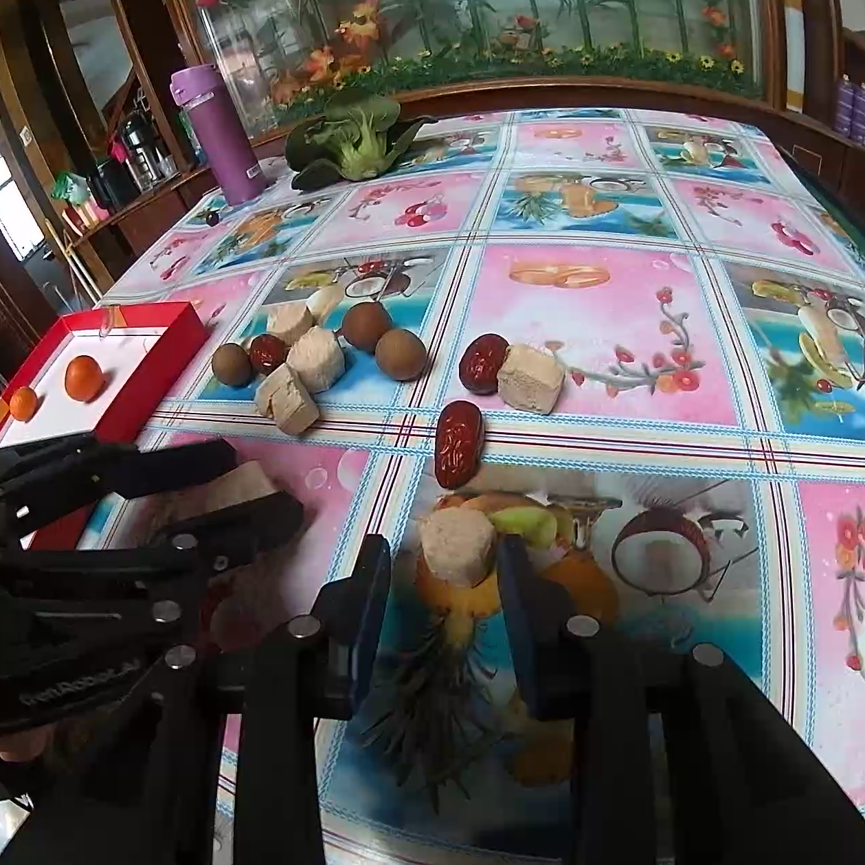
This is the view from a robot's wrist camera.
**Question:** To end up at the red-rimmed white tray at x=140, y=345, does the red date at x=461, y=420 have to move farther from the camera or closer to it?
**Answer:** Farther.

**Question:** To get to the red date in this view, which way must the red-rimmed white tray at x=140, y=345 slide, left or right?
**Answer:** Right.

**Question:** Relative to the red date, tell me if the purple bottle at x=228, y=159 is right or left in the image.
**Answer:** Left.

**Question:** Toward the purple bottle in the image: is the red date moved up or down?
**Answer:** Up.

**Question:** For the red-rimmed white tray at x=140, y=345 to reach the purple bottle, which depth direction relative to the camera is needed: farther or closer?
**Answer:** Farther.

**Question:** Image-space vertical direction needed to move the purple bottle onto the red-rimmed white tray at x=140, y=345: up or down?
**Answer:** Down.

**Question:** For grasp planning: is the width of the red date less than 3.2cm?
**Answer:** Yes.

